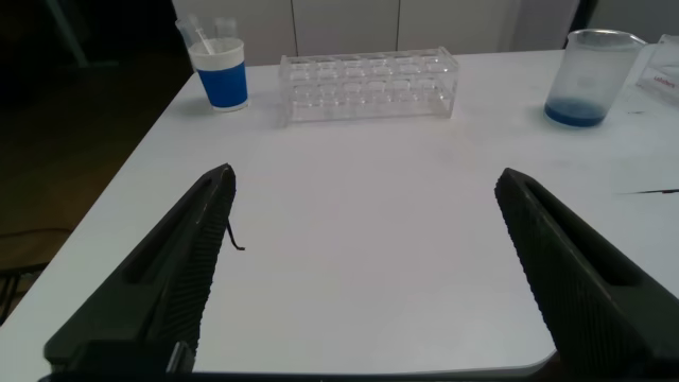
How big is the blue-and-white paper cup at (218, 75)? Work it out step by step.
Real size ≈ 10.5 cm
Edge pixels: (215, 38), (221, 111)
Apparent size = √((221 - 215)² + (111 - 38)²) = 73 px
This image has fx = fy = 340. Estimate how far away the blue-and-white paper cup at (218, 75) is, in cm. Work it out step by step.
Depth = focal length × real size / apparent size = 340 × 10.5 / 73 = 48.9 cm
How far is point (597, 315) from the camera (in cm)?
7.0
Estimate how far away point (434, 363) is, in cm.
23.5
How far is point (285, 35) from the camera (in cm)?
130.4
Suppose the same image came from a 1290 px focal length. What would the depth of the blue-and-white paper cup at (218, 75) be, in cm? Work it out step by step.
Depth = focal length × real size / apparent size = 1290 × 10.5 / 73 = 185.5 cm
